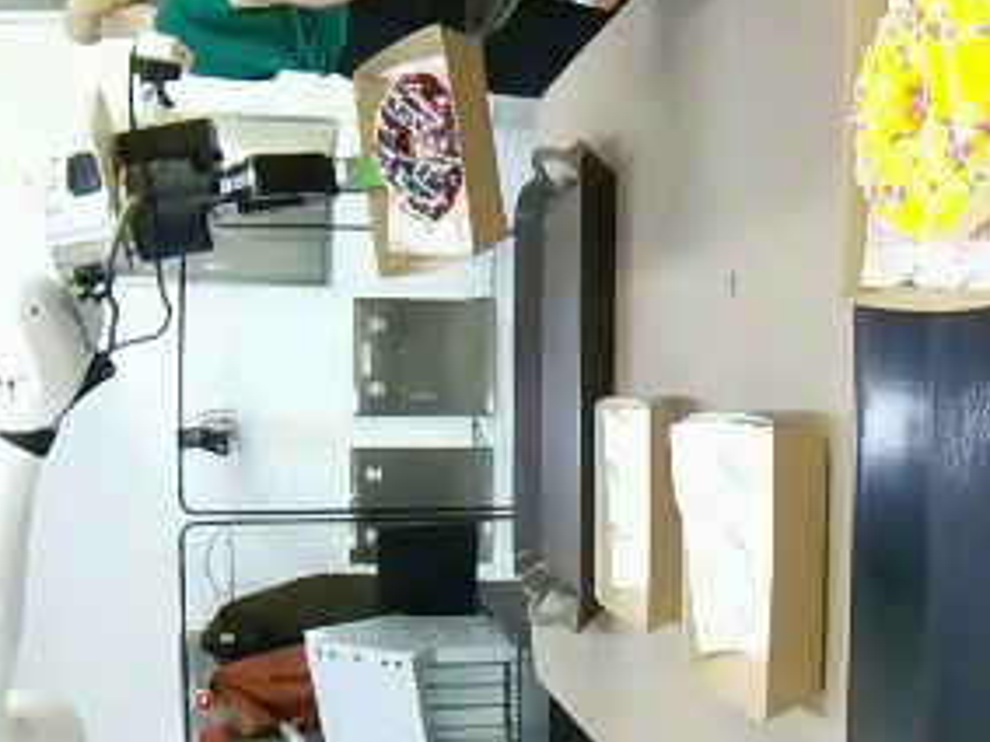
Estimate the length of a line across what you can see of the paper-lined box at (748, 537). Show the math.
True span ≈ 14.7 cm
Edge pixels: (748, 418), (748, 712)
Span in pixels = 712 - 418 = 294 px
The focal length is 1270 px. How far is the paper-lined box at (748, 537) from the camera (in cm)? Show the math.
Distance = focal length × true span / span in pixels = 1270 × 14.7 / 294 = 63.5 cm
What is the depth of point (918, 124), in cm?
42.0
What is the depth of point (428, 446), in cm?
450.6
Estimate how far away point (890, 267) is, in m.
0.457
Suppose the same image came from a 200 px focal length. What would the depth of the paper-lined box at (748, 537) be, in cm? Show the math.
Distance = focal length × true span / span in pixels = 200 × 14.7 / 294 = 10.0 cm
